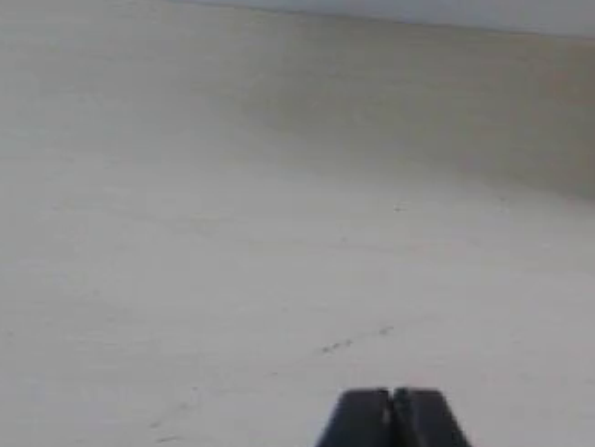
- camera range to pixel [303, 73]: 589 mm.
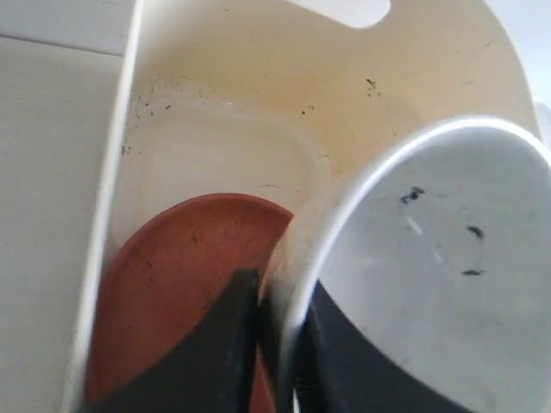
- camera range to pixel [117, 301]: 193 mm.
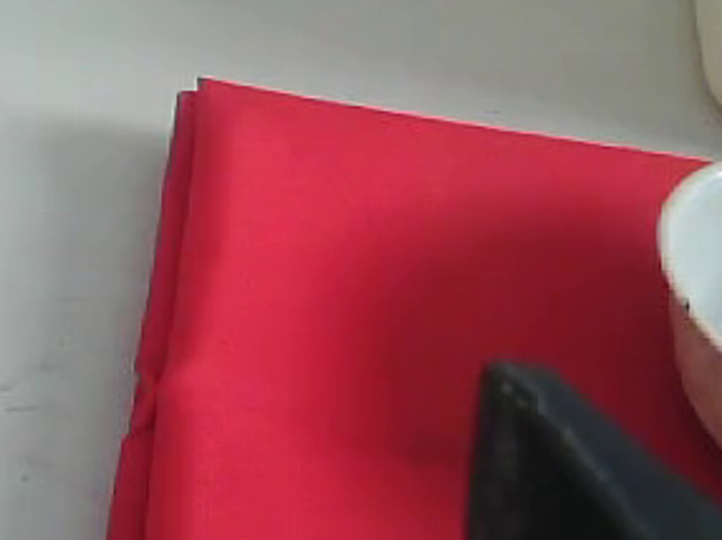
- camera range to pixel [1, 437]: 330 mm.
